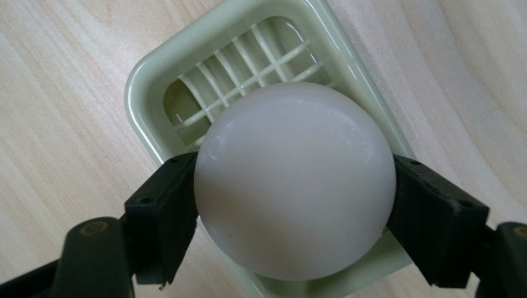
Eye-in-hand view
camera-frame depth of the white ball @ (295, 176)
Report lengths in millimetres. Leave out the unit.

75

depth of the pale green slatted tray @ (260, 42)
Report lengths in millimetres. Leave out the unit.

115

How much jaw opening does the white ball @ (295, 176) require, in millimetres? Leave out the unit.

58

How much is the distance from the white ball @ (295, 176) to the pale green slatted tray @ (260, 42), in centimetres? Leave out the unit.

6.7

